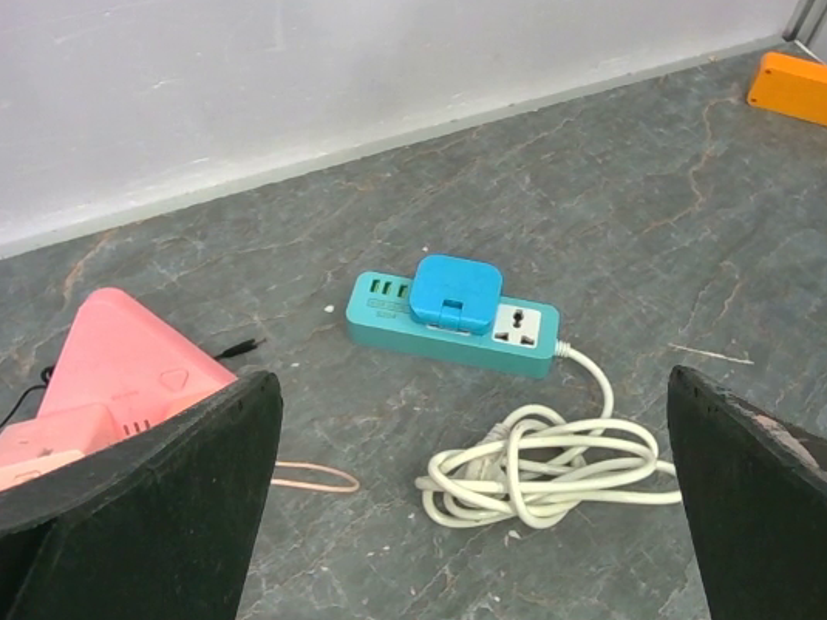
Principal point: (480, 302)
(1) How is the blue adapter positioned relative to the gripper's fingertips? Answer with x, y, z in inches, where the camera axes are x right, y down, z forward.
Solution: [-1.1, -0.3, 13.2]
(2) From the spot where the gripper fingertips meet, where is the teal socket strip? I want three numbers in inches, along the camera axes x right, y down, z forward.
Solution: [1.0, 0.7, 13.5]
